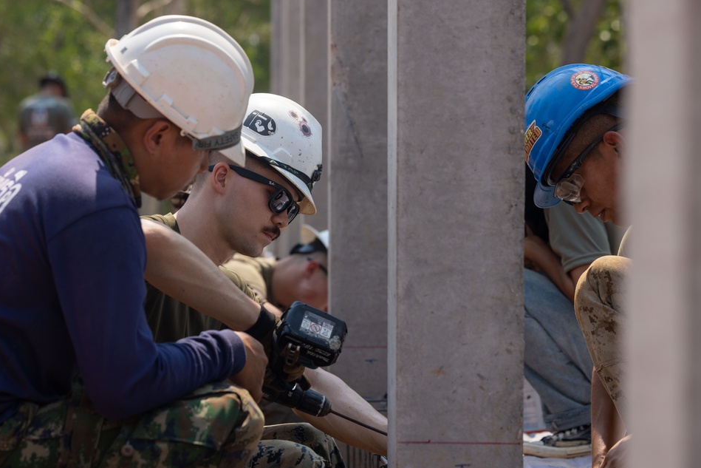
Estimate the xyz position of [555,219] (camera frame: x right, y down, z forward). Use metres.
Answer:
(1.11, -0.08, 5.04)

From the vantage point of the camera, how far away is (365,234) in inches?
220

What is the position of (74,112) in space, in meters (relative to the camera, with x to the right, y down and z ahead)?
(-5.77, -2.54, 19.49)

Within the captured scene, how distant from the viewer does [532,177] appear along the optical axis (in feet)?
16.3

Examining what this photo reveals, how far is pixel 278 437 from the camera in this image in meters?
3.88

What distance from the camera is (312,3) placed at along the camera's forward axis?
846cm

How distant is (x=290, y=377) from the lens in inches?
132

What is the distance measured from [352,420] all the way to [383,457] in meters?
0.25

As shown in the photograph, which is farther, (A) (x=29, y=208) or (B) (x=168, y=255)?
(B) (x=168, y=255)

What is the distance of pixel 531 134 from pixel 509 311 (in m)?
1.15

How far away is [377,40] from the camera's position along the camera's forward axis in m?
5.62

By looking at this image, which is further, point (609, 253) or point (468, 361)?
point (609, 253)

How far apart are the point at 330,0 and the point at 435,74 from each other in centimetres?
285

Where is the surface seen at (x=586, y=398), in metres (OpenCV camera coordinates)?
(1.21, 0.84, 4.77)

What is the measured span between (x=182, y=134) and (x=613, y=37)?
10184 millimetres

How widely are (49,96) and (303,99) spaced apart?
5.89 metres

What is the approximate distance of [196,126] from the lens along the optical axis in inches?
111

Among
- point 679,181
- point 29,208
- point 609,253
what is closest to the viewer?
point 679,181

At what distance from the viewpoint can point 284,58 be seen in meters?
12.0

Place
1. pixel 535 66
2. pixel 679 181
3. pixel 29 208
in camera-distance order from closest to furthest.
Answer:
pixel 679 181
pixel 29 208
pixel 535 66

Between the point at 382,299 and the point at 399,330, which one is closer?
the point at 399,330

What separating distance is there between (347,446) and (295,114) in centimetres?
162

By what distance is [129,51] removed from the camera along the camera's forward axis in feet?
9.48
